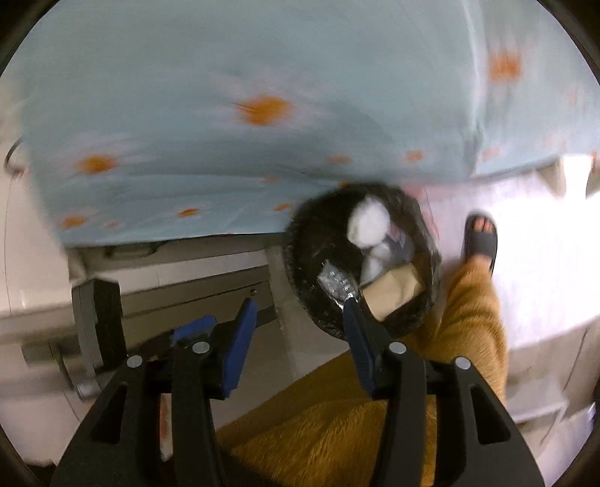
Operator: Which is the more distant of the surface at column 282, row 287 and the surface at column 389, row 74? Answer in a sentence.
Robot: Between the surface at column 282, row 287 and the surface at column 389, row 74, the object deeper in the scene is the surface at column 282, row 287.
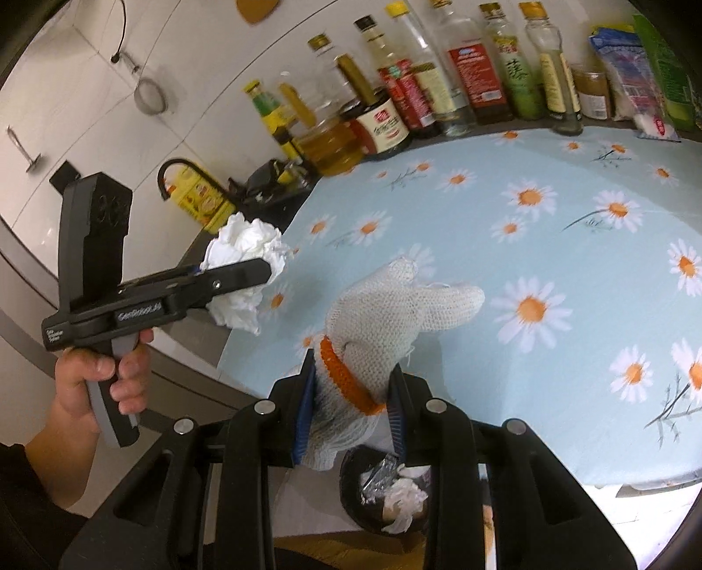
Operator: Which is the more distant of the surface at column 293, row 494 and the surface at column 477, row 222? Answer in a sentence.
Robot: Between the surface at column 293, row 494 and the surface at column 477, row 222, the object deeper in the scene is the surface at column 293, row 494.
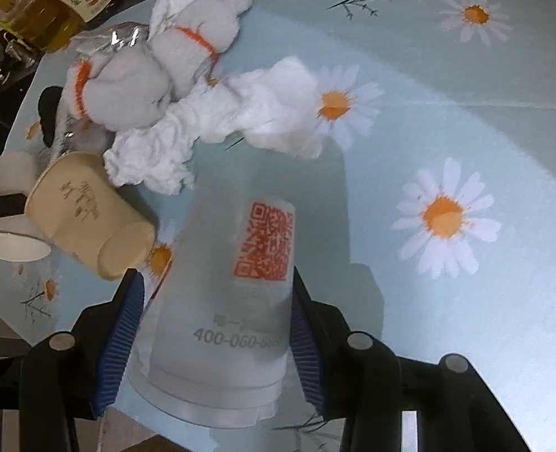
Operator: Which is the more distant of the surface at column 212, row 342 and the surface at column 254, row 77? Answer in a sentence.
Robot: Between the surface at column 212, row 342 and the surface at column 254, row 77, the object deeper in the scene is the surface at column 254, row 77.
